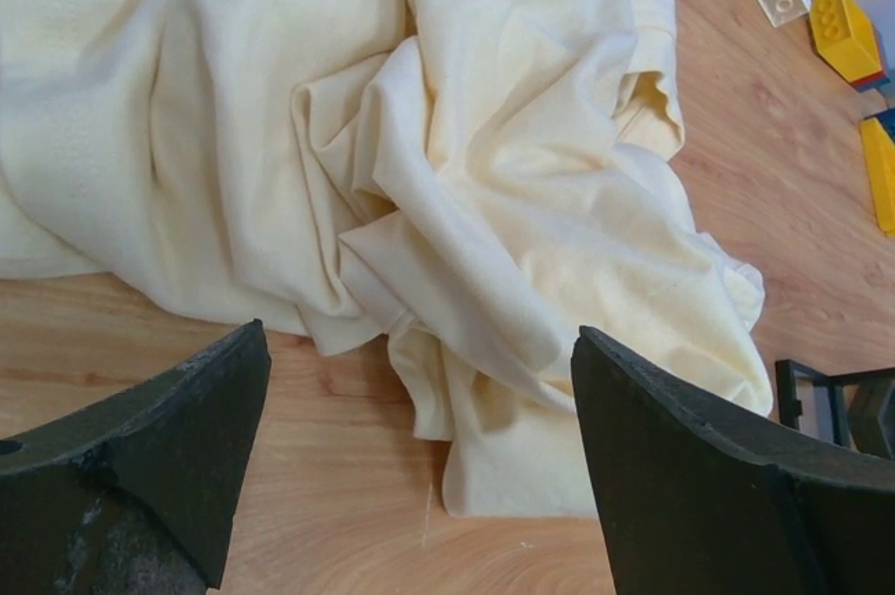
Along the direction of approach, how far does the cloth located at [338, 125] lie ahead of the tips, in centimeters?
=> Roughly 6.8 cm ahead of the tips.
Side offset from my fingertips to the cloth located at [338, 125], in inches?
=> For the cloth located at [338, 125]: 1.0 in left.
